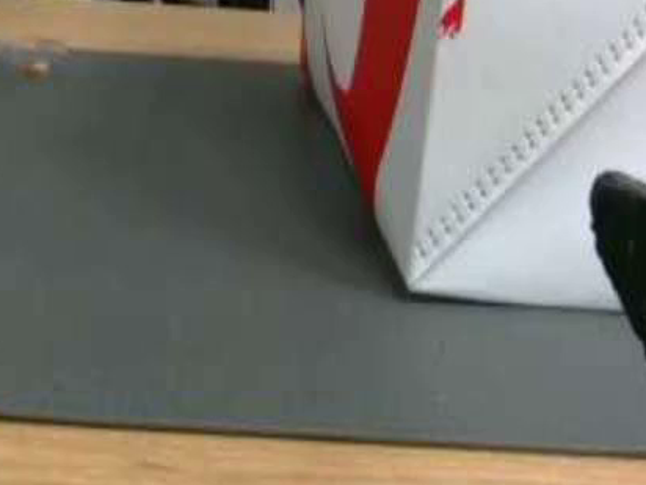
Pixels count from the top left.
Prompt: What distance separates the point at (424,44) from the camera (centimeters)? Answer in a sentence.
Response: The point at (424,44) has a depth from the camera of 25.2 centimetres.

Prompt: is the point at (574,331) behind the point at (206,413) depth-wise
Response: Yes

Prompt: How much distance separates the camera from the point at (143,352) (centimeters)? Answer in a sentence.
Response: The estimated depth of the point at (143,352) from the camera is 22.2 centimetres.

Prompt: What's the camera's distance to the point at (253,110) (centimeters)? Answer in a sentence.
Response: The depth of the point at (253,110) is 45.6 centimetres.

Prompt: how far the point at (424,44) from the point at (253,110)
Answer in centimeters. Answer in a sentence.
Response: From the point at (424,44) to the point at (253,110) it is 21.7 centimetres.

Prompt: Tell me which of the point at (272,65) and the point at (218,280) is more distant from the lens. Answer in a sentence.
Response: Of the point at (272,65) and the point at (218,280), the one sitting further away is the point at (272,65).

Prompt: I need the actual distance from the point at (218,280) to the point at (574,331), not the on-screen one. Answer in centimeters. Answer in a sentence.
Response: In the real scene, the point at (218,280) and the point at (574,331) are separated by 11.9 centimetres, point to point.

